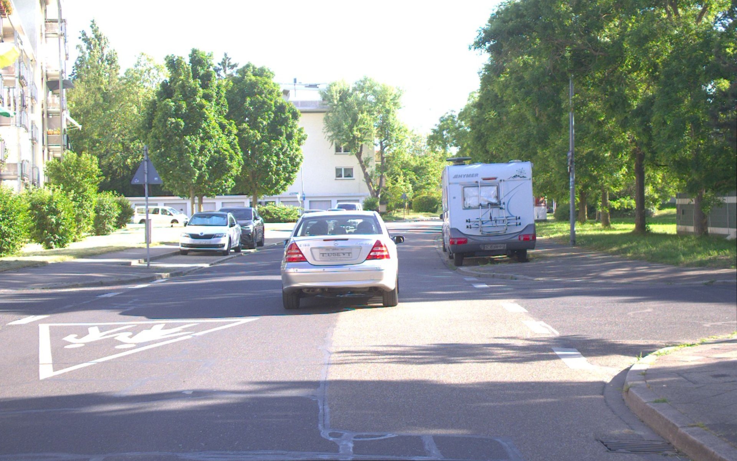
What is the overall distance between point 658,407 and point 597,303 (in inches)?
381

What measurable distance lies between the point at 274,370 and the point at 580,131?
32.0m

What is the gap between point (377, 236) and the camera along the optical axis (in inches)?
729

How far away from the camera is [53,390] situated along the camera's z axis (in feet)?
37.1

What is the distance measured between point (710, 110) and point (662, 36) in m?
2.31

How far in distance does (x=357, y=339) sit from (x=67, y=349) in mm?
3308

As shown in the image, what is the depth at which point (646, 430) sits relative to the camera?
31.6 ft

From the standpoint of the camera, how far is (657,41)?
32641 millimetres

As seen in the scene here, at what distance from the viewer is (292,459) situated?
324 inches

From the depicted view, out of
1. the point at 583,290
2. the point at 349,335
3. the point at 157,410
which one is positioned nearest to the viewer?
the point at 157,410

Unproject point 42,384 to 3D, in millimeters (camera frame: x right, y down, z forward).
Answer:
(-2911, 1420, 11827)

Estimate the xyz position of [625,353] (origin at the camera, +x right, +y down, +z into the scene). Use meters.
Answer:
(2.74, 1.34, 13.88)

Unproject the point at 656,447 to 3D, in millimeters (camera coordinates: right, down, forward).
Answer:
(1974, 1496, 8953)

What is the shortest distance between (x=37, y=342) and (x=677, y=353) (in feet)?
24.3

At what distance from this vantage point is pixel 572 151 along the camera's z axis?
42.4m

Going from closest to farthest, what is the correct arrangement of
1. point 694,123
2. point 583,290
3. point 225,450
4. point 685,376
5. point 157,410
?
point 225,450 → point 157,410 → point 685,376 → point 583,290 → point 694,123

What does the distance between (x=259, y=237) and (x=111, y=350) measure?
1420 inches

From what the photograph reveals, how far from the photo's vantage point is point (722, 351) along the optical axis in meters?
13.1

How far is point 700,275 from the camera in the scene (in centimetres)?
2591

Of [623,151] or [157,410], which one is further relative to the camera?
[623,151]

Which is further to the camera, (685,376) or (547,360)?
(547,360)

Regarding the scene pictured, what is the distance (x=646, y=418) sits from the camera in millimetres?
10011

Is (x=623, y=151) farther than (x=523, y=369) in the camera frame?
Yes
